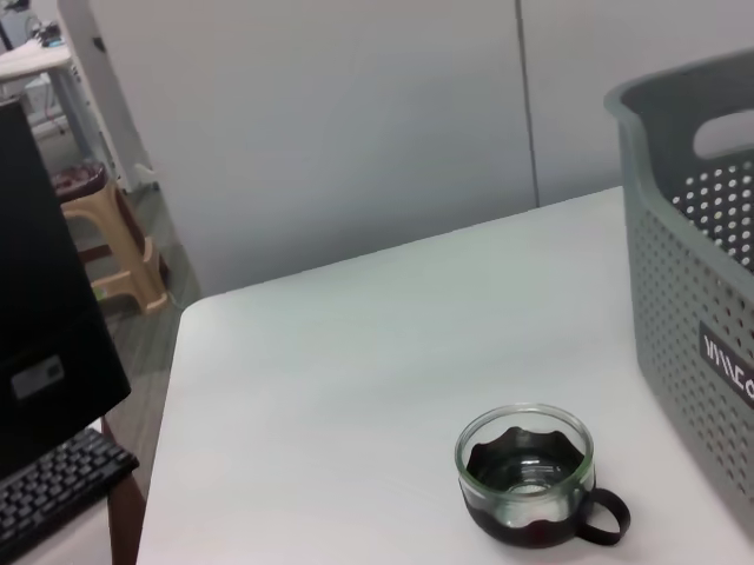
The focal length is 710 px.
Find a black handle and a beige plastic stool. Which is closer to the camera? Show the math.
Black handle: pixel (601, 497), depth ≈ 36.9 cm
Beige plastic stool: pixel (90, 197), depth ≈ 225.7 cm
Depths: 36.9 < 225.7
Closer: black handle
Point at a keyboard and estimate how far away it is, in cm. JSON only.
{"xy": [45, 494], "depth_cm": 80.7}
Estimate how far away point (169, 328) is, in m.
2.243
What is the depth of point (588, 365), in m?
0.510
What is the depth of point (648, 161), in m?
0.374
